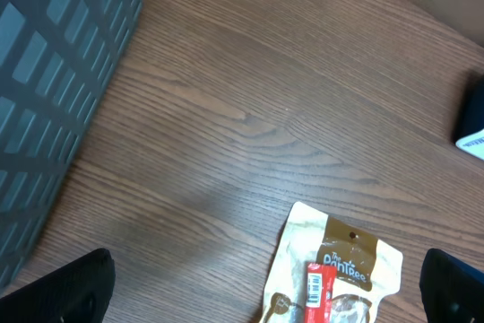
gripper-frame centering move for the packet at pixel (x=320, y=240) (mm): right: 65, down: 149
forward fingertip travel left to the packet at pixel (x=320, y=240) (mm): 182
